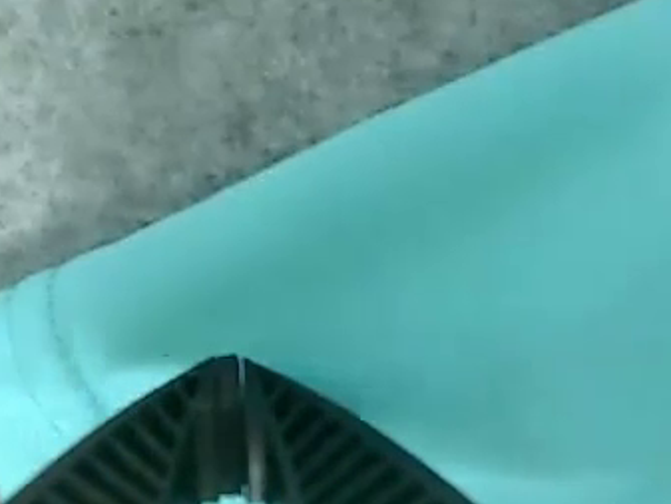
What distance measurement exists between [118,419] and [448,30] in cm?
6.7

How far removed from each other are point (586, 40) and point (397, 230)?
0.04m

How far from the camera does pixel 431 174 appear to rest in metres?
0.12

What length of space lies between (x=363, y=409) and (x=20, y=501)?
49mm

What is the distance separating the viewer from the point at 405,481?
0.10 metres

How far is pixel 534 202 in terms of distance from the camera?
0.12 m

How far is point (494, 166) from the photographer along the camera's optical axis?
119 mm

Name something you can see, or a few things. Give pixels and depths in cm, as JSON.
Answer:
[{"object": "teal shirt", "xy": [556, 232], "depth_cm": 12.1}]

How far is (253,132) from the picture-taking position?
0.13 m

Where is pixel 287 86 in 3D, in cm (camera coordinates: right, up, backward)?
(-0.7, 2.3, -12.5)

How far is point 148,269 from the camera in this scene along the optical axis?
0.12 metres

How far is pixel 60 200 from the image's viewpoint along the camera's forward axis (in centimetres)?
13.1

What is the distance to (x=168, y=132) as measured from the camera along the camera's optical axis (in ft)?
0.42

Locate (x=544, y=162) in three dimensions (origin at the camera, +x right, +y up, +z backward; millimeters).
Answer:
(27, 12, -119)

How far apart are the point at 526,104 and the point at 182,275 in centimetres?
5.2
